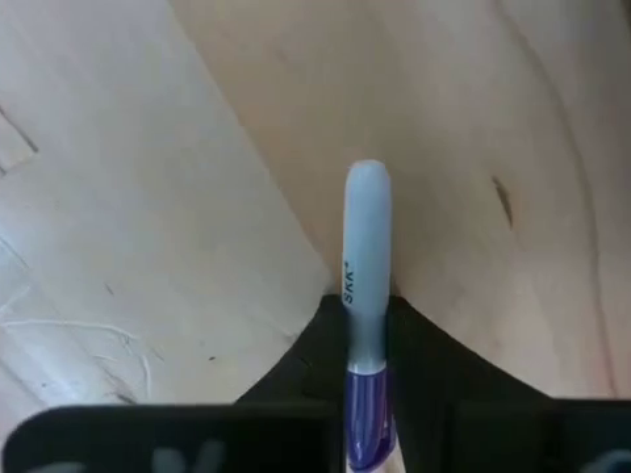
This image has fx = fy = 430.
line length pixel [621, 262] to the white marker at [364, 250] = 2.4 inches
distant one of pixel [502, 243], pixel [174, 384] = Pixel [174, 384]
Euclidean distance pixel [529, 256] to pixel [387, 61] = 2.2 inches
